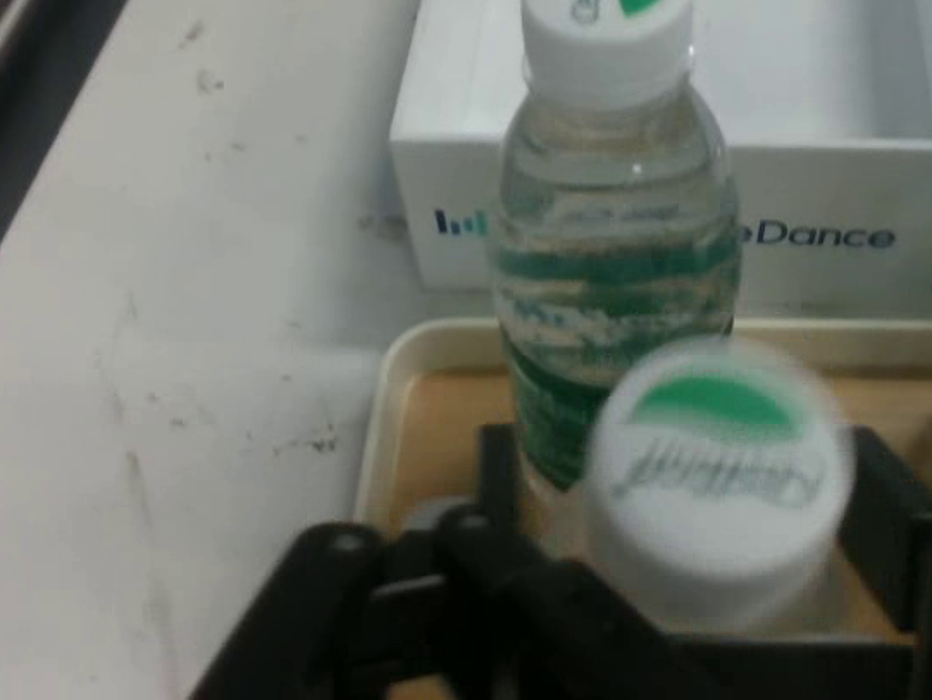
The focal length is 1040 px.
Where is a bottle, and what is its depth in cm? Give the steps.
Pixel: (612, 225)
Edge pixels: (489, 225), (736, 199)
Size in the image = sqrt((736 - 489)**2 + (225 - 199)**2) = 248 px
Real size ~ 5.4 cm
Depth = focal length * real size / size in the image = 1040 * 5.4 / 248 = 22.6 cm
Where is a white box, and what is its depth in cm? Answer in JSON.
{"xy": [857, 71], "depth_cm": 43.0}
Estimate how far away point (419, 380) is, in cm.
35.3
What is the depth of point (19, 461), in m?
0.35
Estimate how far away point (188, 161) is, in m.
0.44
